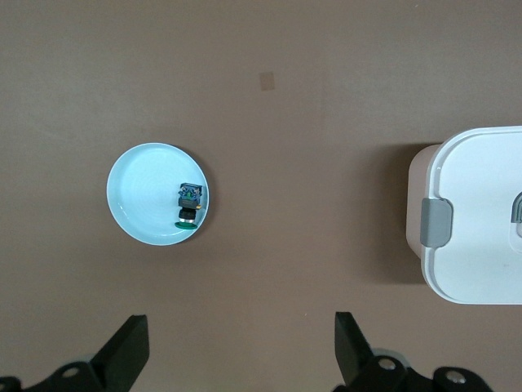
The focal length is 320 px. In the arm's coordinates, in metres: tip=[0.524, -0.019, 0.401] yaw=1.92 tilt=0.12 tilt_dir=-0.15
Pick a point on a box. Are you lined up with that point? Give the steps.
Box: at (481, 220)
Where the gripper would land: (270, 190)
Gap right in the image ≈ 0.277 m
Gap up in the image ≈ -0.017 m
Image right, in the arm's axes = (cos(yaw), sin(yaw)) = (cos(1.92), sin(1.92)) = (-0.342, 0.940)
Image up, in the arm's axes = (-sin(yaw), cos(yaw)) = (-0.940, -0.342)
Move = gap right · image right + gap up · image up = 0.277 · (-0.342, 0.940) + (-0.017) · (-0.940, -0.342) = (-0.079, 0.266) m
New position = tip + move = (0.524, -0.019) + (-0.079, 0.266) = (0.445, 0.247) m
Length of the move = √((-0.079)² + 0.266²) = 0.277 m
Lined up (within 0.02 m)? 0.277 ≥ 0.02, so no
